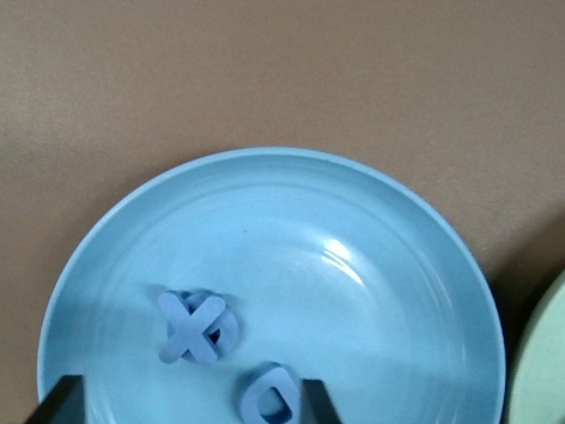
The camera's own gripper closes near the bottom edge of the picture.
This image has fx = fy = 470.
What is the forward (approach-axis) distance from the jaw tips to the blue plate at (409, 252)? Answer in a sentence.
I'd say 0.042 m.

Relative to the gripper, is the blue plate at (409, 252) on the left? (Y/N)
N.

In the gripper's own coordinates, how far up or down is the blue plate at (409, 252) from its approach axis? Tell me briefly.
Just 0.050 m up.

